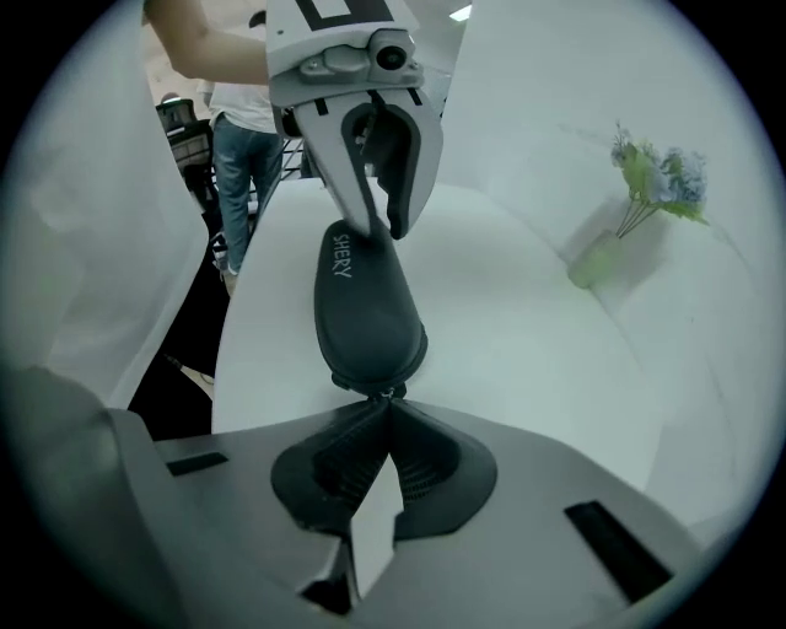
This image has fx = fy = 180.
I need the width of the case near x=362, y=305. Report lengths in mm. 69 mm
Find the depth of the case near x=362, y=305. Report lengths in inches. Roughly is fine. 5 in
